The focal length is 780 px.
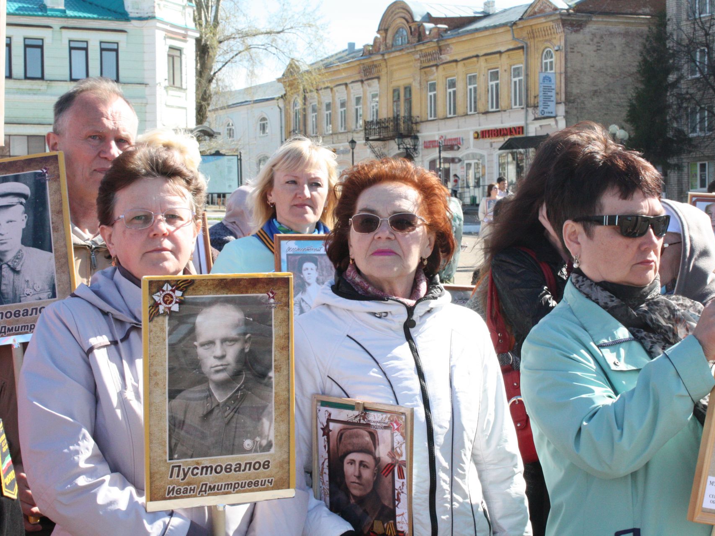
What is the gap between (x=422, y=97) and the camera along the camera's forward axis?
4448 cm

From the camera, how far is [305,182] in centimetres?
432

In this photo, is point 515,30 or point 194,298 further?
point 515,30

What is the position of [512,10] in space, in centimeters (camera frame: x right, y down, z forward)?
(821, -1366, 4133)

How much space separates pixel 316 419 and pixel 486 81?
39.5 metres

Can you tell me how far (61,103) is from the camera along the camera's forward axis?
3.72m

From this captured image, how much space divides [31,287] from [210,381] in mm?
1359

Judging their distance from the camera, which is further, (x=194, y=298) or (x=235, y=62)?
(x=235, y=62)

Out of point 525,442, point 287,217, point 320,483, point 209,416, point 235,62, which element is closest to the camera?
point 209,416

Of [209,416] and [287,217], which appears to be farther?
[287,217]

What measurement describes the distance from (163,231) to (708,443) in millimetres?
1714

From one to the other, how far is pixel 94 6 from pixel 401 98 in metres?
19.0

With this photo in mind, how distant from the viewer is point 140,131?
31691mm

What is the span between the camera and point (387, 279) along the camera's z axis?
273 centimetres

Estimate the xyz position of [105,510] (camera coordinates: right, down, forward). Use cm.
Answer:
(-68, 66, 212)

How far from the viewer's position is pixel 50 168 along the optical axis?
10.2 feet

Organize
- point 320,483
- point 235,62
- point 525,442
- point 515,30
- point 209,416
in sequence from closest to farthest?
point 209,416, point 320,483, point 525,442, point 235,62, point 515,30

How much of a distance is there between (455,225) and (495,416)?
2.97 m

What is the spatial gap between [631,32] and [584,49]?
3221mm

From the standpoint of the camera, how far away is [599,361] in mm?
2283

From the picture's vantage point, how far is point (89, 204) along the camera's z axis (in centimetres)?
365

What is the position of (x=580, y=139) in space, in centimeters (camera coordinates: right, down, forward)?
(77, -45, 270)

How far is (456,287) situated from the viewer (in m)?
4.50
